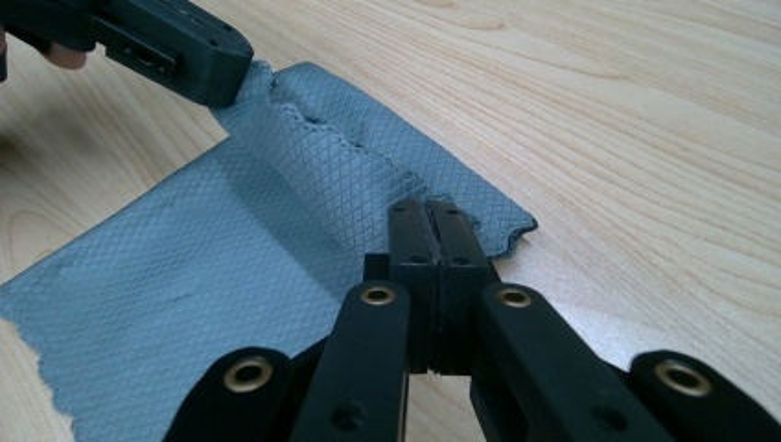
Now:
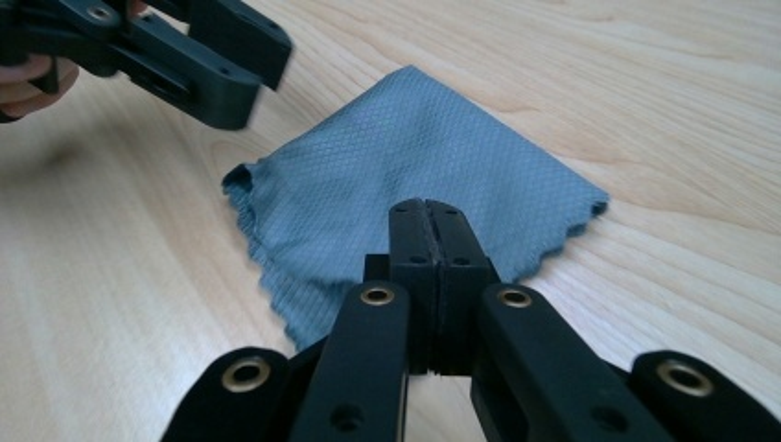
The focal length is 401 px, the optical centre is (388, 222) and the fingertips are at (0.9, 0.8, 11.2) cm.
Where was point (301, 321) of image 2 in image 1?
out of view
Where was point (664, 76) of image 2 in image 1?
[554, 102]
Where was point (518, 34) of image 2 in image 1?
[395, 49]
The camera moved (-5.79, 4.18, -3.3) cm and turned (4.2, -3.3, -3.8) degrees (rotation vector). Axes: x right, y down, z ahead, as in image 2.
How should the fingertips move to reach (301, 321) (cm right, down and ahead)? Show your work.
In image 1: out of view, so can't triangulate
Depth by eye ≈ 13.9 cm
Right of the camera = (x - centre x) · depth / focal length = (301 - 388) · 13.9 / 401 = -3.0 cm
Down from the camera = (y - centre y) · depth / focal length = (321 - 222) · 13.9 / 401 = 3.4 cm
Offset = (right, down, depth) - fingertips = (-3.0, 3.4, 13.9) - (0.9, 0.8, 11.2) = (-3.9, 2.6, 2.7) cm
Is that point where the fingertips would close? no
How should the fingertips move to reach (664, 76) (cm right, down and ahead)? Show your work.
In image 1: (554, 102)
Lens distortion: small
With the camera's turn undone = (554, 102) rotated by (-4.2, 3.3, 3.8) degrees = (585, 143)
Parallax in x = 585 - 664 = -79 px
Pixels from centre = 585 - 388 = 197 px
Depth = (focal length · move right - pixels from centre · move ahead) / parallax = (401 · (-5.79) - 197 · (-3.3)) / (-79) = (-2321.79 - (-650.1)) / (-79) = -1671.69 / (-79) = 21.2 cm
Right of the camera ≈ 14.8 cm
Down from the camera ≈ -7.8 cm
Offset = (right, down, depth) - fingertips = (14.8, -7.8, 21.2) - (0.9, 0.8, 11.2) = (13.9, -8.6, 10.0) cm
Is that point where the fingertips would close? no
